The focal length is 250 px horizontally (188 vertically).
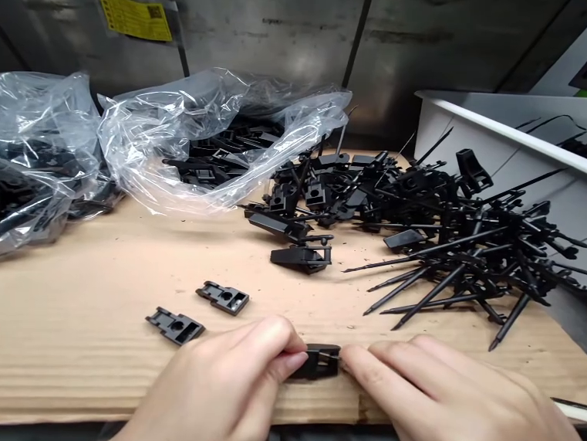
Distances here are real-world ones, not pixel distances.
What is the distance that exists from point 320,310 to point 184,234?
0.16 m

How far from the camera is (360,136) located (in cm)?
52.6

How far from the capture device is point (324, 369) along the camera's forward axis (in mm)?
154

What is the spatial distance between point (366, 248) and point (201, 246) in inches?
6.37

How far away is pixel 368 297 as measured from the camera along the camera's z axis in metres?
0.20

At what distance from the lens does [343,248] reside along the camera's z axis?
9.62 inches

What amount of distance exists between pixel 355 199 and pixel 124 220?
9.24 inches

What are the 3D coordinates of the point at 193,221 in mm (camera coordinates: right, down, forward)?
(-107, 2, 255)

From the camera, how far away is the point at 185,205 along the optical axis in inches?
8.34

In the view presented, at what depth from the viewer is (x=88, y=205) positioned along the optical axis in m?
0.24

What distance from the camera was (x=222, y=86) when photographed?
12.27 inches

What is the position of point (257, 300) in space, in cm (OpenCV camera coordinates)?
(-2.9, 8.3, 18.9)

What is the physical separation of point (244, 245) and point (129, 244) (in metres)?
0.11

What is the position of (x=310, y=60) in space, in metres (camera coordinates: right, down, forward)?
(0.032, -0.419, 0.503)

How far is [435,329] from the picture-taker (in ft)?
0.61

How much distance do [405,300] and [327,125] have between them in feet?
0.78

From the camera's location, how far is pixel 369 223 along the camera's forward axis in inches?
10.65
